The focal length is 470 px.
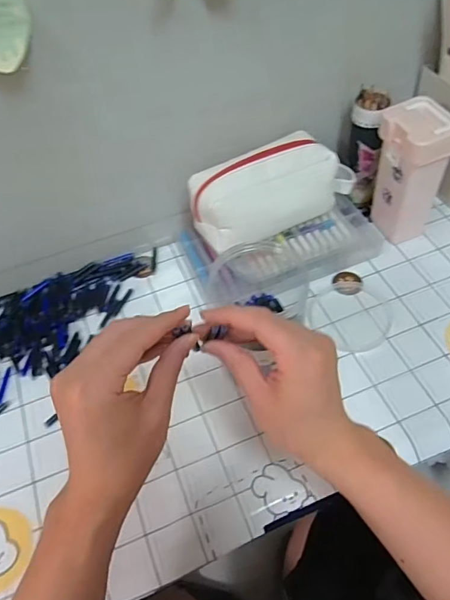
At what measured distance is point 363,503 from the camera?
0.35 m

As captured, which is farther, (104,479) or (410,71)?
(410,71)

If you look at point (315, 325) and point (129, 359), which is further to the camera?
point (315, 325)

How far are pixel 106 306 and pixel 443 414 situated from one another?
44.1 centimetres

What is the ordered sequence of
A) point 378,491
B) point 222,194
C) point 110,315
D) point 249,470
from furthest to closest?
point 110,315, point 222,194, point 249,470, point 378,491

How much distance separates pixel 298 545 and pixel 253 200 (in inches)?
22.03

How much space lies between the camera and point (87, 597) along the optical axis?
303 mm

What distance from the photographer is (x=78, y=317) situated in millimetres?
636

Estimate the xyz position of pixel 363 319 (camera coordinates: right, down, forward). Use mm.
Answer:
(179, 25, 603)

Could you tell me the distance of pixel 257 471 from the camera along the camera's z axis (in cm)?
49.3

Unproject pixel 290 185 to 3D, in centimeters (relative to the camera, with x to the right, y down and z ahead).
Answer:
(8.1, -14.2, 58.8)

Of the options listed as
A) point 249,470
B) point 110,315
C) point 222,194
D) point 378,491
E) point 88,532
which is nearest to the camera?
point 88,532

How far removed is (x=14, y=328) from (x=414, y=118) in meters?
0.56

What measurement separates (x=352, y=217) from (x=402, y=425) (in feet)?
1.04

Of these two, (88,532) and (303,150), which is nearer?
(88,532)

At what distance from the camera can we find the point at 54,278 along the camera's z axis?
0.67 meters

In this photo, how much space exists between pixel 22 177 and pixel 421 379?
59.3 centimetres

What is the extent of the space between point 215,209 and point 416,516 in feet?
1.26

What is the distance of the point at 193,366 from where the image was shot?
0.57m

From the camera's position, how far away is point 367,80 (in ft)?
2.21

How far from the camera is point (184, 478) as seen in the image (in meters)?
0.49

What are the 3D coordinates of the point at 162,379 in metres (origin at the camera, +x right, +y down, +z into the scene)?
(-0.045, 0.058, 0.343)

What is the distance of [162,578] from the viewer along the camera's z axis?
44.3 cm
